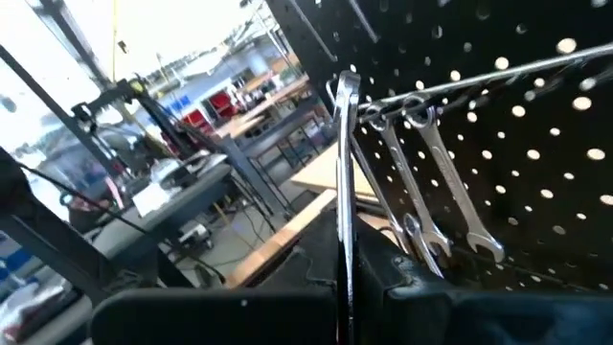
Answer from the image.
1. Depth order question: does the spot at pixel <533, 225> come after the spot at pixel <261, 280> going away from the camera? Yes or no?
No.
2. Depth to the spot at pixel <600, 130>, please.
128 mm.
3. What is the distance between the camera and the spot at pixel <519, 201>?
182 mm.
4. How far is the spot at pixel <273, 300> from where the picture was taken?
35 mm.
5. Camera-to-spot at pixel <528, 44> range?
129 mm.
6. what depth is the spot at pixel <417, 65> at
179 mm.
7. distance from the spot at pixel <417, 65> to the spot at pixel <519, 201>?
100 mm.
